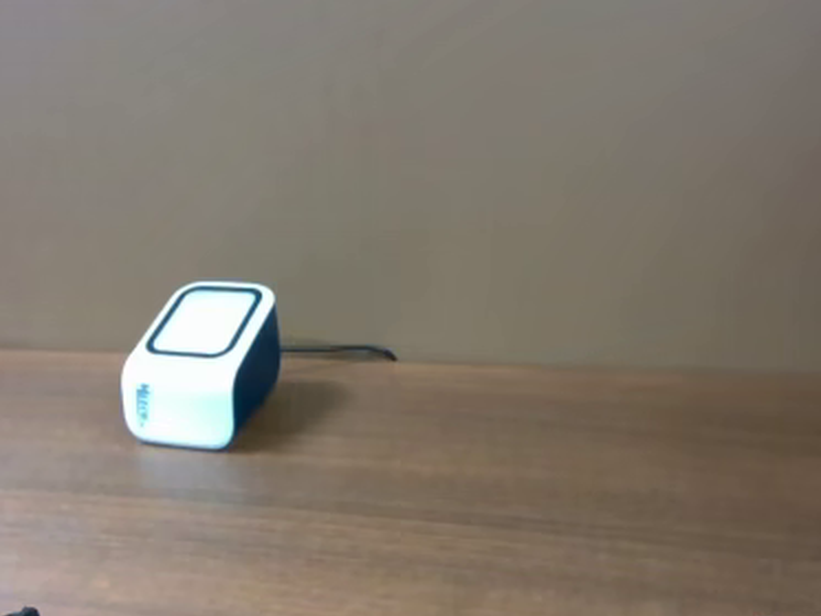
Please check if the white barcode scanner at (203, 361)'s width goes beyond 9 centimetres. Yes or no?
Yes.
